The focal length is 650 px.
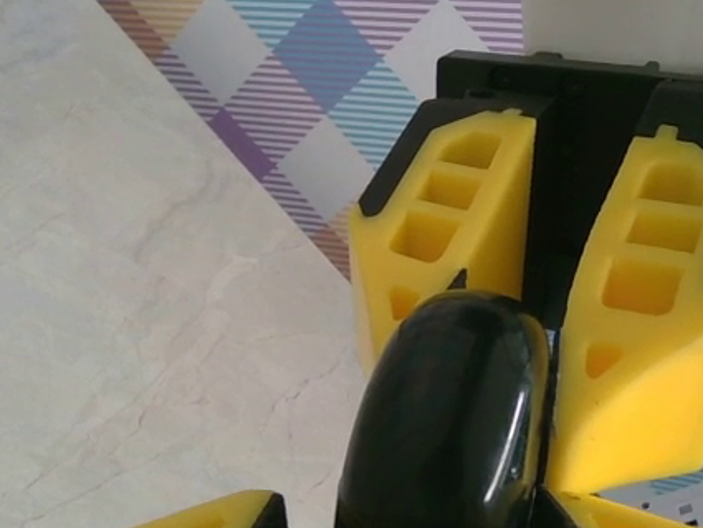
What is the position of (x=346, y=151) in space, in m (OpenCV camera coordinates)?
(-0.004, -0.124, 0.724)

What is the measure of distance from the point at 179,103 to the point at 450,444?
64.8cm

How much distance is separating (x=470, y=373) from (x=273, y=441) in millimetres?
434

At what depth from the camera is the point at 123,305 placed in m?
0.470

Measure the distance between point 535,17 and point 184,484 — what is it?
1.190 ft

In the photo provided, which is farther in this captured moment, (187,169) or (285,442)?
(187,169)

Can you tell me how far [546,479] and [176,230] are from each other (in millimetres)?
498

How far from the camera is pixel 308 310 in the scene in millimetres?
616

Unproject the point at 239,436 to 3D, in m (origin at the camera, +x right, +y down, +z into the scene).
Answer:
(-0.080, 0.124, 0.471)

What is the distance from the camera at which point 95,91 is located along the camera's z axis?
588 millimetres

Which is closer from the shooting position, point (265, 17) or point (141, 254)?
point (141, 254)

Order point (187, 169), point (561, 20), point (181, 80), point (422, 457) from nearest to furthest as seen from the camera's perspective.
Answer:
point (422, 457)
point (561, 20)
point (187, 169)
point (181, 80)

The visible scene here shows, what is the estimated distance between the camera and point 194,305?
20.40 inches

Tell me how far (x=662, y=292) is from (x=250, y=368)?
0.447 meters

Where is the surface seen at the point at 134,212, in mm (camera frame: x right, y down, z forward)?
(-171, -40, 533)

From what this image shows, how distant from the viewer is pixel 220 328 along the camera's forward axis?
20.55 inches

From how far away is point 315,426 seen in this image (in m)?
0.530

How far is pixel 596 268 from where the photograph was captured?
9.8 cm

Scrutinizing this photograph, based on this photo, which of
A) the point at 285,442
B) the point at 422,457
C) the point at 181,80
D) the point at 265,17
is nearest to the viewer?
the point at 422,457

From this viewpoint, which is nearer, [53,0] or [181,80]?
[53,0]

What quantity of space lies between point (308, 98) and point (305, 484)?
414mm

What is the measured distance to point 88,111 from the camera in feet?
1.856

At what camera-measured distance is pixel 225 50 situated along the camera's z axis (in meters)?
0.728
